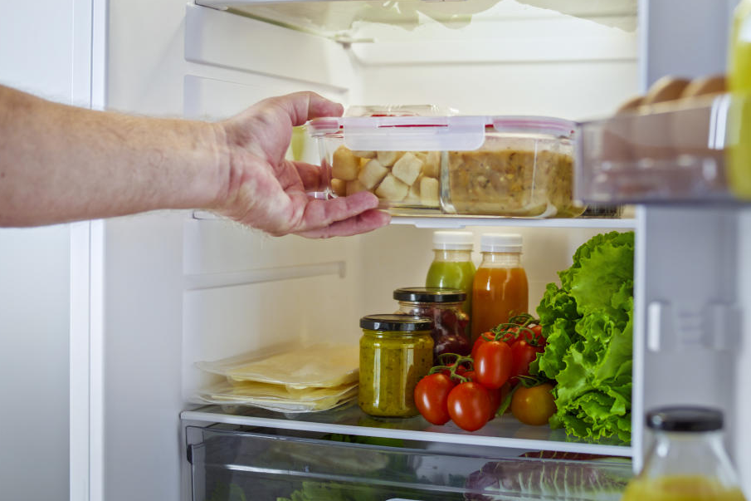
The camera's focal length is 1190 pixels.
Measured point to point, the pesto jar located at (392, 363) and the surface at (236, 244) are 0.23 m apart.
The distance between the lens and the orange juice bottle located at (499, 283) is 1.29 m.
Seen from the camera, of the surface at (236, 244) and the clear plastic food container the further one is the surface at (236, 244).
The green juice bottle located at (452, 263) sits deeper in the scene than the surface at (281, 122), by 0.23 m.
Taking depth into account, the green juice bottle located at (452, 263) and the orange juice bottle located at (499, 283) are 0.07 m apart.
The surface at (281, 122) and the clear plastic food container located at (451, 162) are 0.16 m apart.
